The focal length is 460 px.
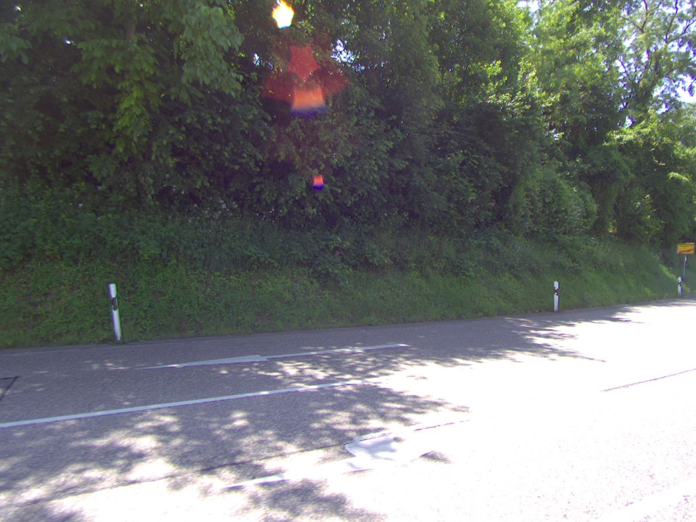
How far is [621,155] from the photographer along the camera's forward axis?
3091 centimetres

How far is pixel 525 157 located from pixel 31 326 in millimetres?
19852

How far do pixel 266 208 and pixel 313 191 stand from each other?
67.7 inches

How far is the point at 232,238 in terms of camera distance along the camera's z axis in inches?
478

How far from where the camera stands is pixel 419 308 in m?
13.1

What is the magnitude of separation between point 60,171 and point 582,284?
64.5 feet

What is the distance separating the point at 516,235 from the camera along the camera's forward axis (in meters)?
19.9

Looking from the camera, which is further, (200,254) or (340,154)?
(340,154)

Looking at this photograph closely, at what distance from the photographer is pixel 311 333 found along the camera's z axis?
878 centimetres

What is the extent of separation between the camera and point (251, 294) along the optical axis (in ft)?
36.9

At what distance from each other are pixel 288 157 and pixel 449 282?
6.50 metres

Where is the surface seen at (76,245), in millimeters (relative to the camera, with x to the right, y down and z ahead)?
(-6162, -341, 10236)

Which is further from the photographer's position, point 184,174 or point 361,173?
point 361,173

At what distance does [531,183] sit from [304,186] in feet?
45.7

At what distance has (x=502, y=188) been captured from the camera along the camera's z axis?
21624 millimetres

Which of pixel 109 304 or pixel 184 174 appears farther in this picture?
pixel 184 174

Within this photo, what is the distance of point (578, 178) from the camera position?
91.8 ft

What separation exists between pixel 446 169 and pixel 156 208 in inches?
414

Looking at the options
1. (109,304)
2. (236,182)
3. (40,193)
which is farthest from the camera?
(236,182)

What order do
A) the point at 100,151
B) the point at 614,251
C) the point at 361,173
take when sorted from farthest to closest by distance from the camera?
the point at 614,251, the point at 361,173, the point at 100,151

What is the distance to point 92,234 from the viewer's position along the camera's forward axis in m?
10.5

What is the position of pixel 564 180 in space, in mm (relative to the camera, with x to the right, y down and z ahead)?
(12482, -4445, 27289)

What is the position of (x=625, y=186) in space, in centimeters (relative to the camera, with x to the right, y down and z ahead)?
(1852, -479, 3176)
